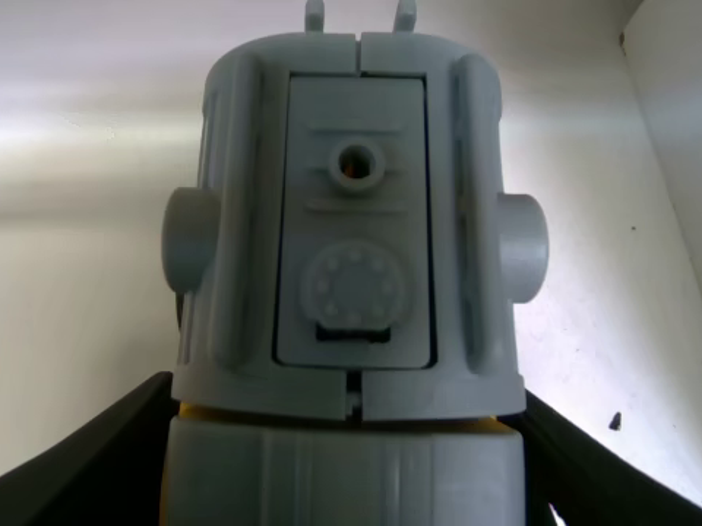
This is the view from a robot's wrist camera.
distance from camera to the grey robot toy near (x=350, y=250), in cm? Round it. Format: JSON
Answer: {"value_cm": 7}
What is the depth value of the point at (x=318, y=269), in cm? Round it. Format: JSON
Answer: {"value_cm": 7}
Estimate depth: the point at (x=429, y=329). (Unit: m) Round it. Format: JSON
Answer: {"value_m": 0.07}
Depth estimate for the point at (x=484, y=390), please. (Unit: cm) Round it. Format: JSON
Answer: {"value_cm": 7}
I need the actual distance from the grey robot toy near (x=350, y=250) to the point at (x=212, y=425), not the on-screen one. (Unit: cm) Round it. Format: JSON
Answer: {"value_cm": 3}
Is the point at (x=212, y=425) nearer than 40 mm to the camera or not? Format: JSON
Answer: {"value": false}
